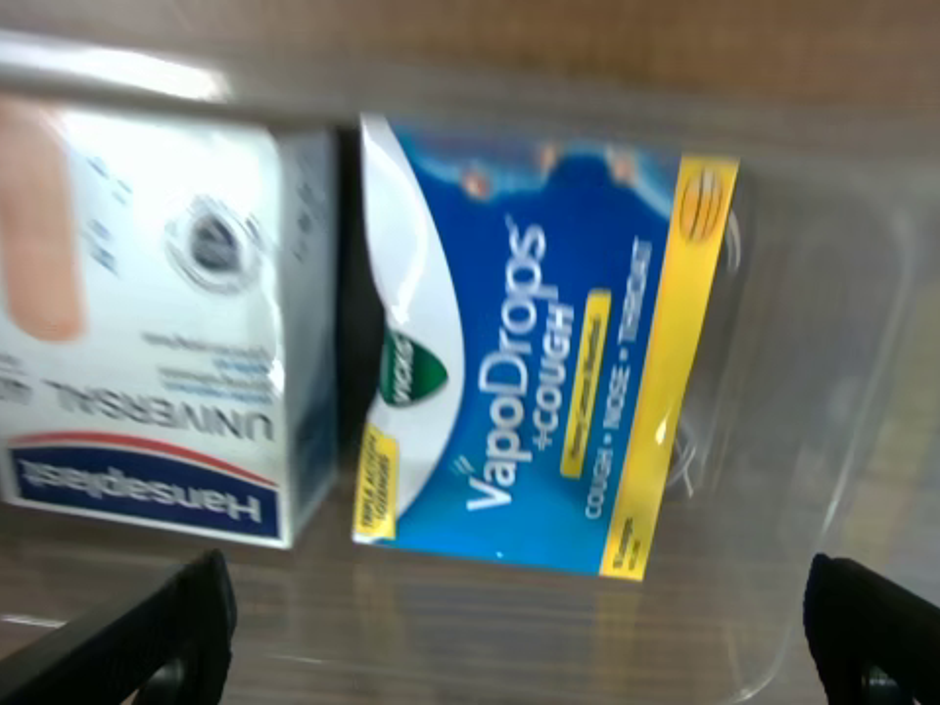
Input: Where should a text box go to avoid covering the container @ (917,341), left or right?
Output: left
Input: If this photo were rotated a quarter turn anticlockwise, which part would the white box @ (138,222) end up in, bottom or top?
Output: bottom
